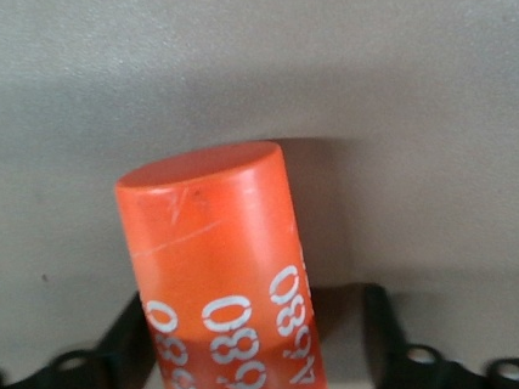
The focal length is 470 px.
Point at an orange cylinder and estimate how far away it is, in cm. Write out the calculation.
Position in the image: (208, 219)
Endpoints: (143, 306), (305, 274)
Apparent span = √((305 - 143)² + (306 - 274)²) = 165 px
Physical span ≈ 4.3 cm
Depth = focal length · physical span / apparent span = 470 · 4.3 / 165 = 12.2 cm
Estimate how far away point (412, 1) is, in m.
0.133
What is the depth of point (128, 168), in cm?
15.9
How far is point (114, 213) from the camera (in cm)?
16.3
